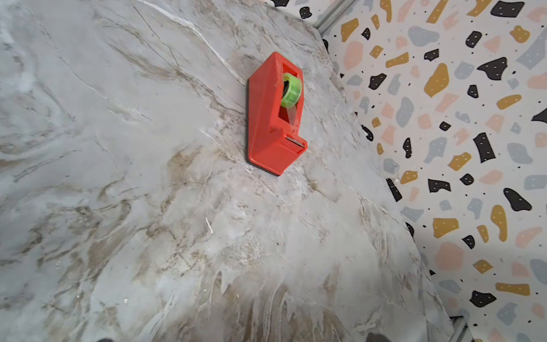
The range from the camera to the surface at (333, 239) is 18 in.
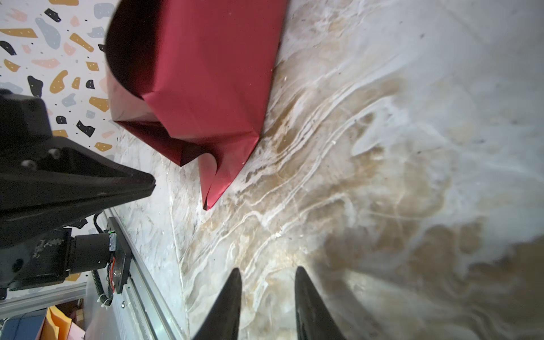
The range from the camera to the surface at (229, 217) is 6 in.
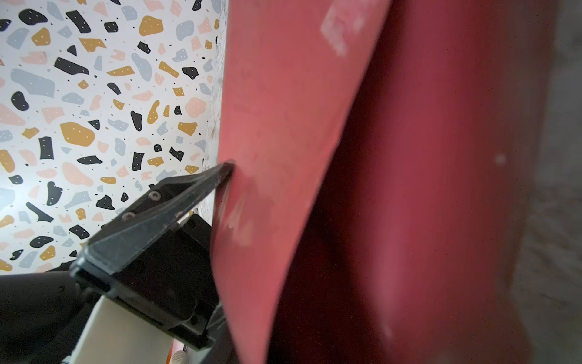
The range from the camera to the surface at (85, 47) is 19 in.
